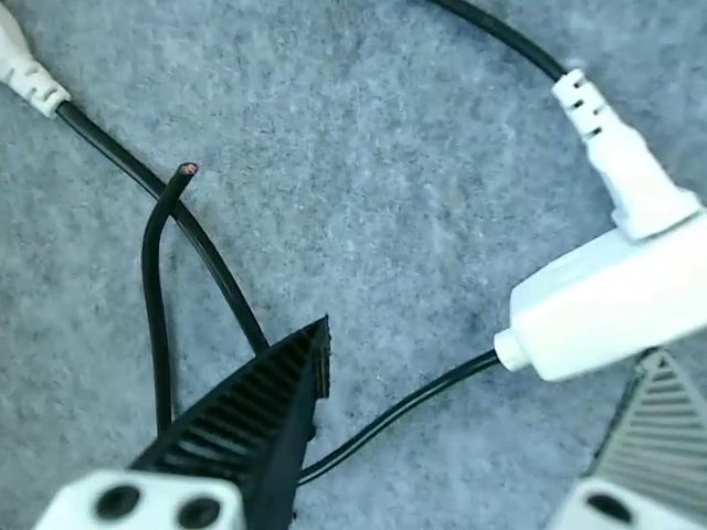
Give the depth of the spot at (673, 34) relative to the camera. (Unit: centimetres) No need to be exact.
11
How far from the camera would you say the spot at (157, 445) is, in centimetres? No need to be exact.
8
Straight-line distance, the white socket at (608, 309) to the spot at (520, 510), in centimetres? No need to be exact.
9
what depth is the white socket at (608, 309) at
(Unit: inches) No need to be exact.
4
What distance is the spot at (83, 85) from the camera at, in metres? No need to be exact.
0.14
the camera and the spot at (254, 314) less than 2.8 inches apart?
no
